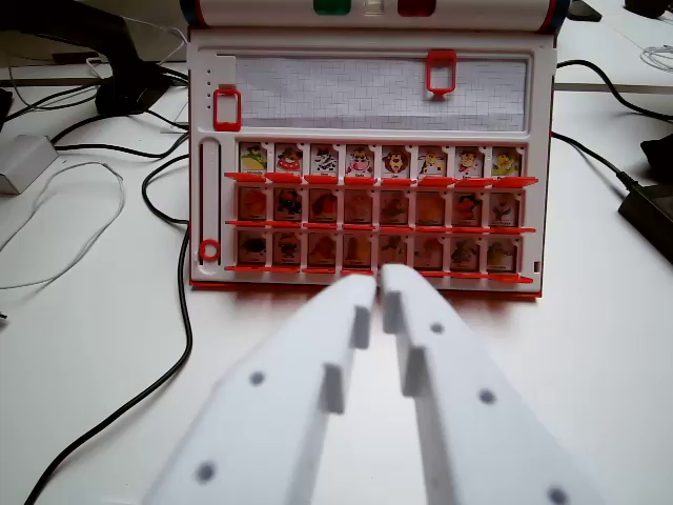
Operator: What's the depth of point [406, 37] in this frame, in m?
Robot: Around 0.304m.
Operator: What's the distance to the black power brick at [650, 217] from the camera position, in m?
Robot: Around 0.355m.
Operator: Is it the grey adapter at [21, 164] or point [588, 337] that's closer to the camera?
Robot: Point [588, 337].
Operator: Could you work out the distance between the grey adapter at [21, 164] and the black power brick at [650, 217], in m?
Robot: Around 0.682m.
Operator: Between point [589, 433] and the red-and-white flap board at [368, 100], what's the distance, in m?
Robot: Around 0.298m.
